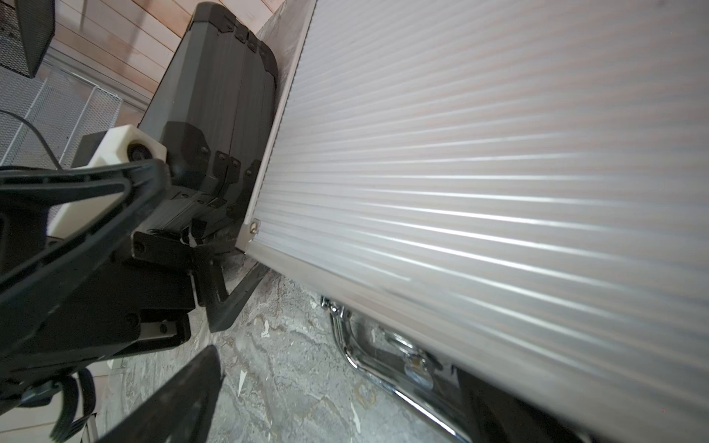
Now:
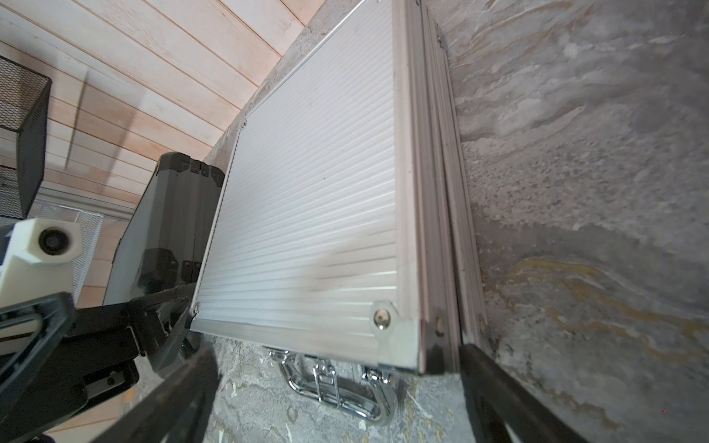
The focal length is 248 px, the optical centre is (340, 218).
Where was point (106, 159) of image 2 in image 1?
[128, 26]
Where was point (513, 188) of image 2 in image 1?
out of view
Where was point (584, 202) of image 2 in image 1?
out of view
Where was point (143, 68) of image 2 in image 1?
out of view
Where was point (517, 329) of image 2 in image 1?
out of view
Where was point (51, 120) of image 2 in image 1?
out of view
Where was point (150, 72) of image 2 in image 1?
out of view
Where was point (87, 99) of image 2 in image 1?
out of view
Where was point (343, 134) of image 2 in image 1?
out of view
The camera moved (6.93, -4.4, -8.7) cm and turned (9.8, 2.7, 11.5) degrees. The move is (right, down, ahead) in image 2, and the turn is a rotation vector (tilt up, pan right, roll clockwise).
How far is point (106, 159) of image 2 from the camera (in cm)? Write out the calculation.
In image 1: (128, 26)
Lens distortion: small, but non-square pixels can throw off triangulation
Estimated depth ~ 60.2 cm
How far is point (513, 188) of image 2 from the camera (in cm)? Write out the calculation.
In image 1: out of view, so can't triangulate
Estimated depth ~ 13.7 cm
